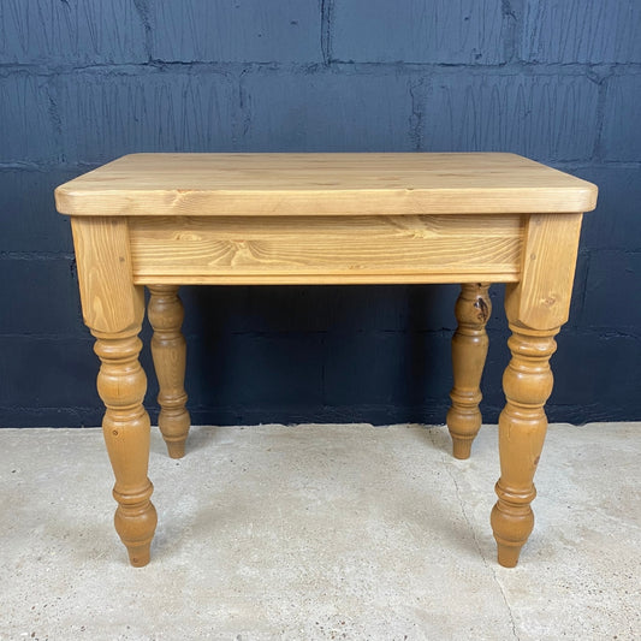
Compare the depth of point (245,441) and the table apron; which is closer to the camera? The table apron
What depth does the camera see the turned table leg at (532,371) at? ~1.86 meters
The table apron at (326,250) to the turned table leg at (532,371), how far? ~0.44 meters
